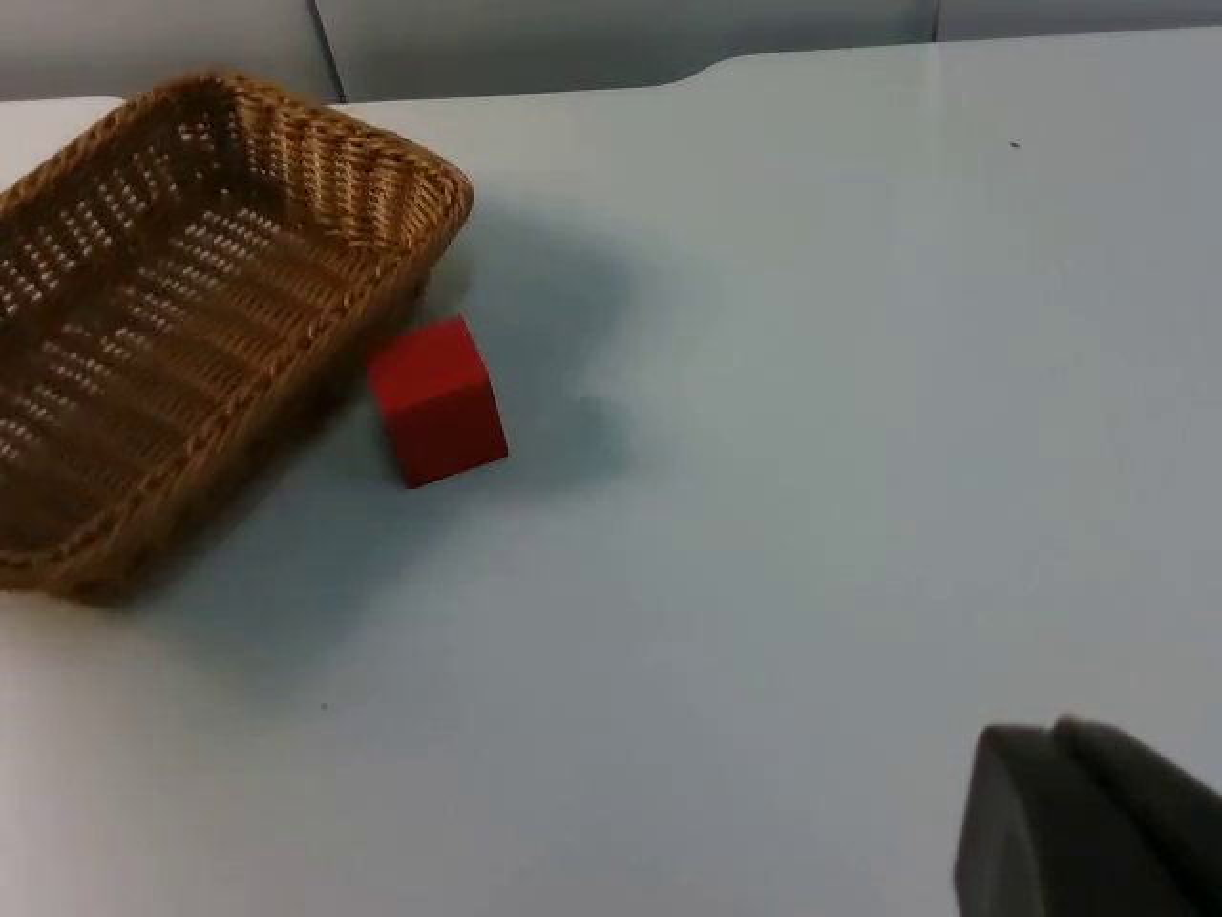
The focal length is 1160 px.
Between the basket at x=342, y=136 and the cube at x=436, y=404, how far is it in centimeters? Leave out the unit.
18.5
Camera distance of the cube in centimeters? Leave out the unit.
49.4
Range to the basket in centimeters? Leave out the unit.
59.4
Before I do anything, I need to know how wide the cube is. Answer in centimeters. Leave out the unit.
4.7
